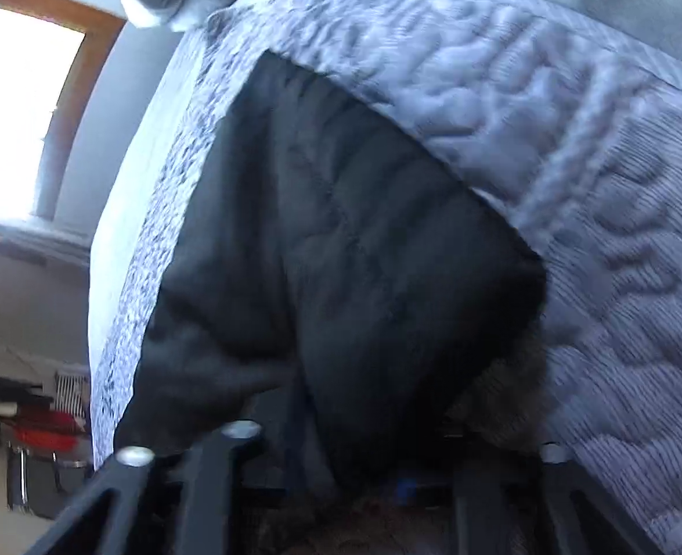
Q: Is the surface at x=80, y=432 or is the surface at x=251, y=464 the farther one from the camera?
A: the surface at x=80, y=432
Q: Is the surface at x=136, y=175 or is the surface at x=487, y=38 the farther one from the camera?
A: the surface at x=136, y=175
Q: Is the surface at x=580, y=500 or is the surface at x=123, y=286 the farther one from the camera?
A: the surface at x=123, y=286
